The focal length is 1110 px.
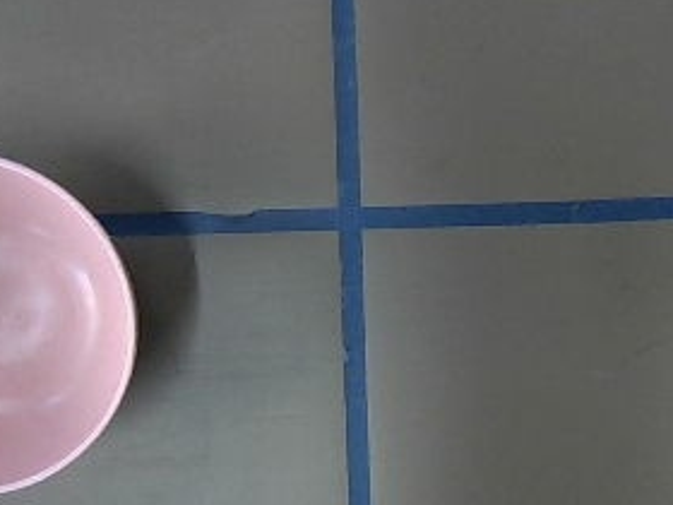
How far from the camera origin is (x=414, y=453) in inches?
19.31

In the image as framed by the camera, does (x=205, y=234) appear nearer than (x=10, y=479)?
No

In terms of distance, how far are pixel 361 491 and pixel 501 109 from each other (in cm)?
17.9

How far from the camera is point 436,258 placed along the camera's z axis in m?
0.487

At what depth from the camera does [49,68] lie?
49.8cm

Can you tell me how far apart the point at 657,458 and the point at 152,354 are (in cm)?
22.9

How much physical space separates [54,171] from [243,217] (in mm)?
83

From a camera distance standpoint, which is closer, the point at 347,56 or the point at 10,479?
the point at 10,479

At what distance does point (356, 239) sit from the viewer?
490 millimetres

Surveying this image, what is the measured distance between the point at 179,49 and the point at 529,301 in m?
0.185

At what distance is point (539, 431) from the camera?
48.6 centimetres

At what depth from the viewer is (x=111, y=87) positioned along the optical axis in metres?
0.497

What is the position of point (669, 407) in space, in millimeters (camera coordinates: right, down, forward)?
(148, 69, 481)

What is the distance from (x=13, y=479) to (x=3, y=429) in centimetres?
3.8

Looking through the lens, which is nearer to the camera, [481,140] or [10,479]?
[10,479]

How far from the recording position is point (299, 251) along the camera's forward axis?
49.2cm

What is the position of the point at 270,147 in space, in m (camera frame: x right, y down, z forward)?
(-0.028, -0.044, 0.492)

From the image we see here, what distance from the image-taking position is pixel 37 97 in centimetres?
49.9

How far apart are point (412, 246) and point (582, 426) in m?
0.111

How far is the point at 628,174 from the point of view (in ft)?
1.573

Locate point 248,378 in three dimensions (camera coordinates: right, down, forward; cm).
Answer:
(-3.9, 5.6, 49.5)
